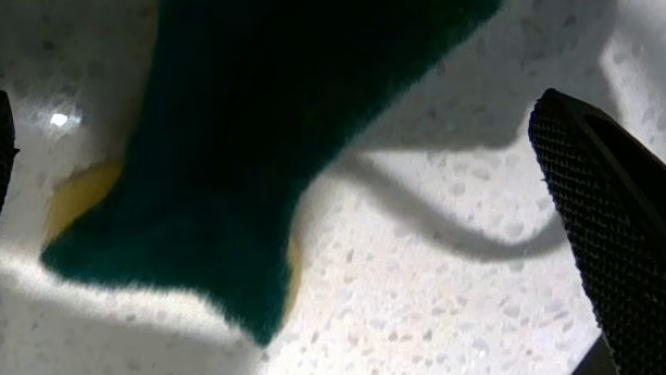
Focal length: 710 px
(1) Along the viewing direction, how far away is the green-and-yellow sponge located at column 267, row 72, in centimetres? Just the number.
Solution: 12.9
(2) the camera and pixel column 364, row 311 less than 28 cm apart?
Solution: Yes.
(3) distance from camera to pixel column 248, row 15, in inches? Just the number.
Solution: 4.8
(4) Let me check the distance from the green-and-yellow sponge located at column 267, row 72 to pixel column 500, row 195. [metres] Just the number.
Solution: 0.075
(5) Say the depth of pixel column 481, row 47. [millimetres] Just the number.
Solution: 157
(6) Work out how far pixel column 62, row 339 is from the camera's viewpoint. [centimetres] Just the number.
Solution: 18.9
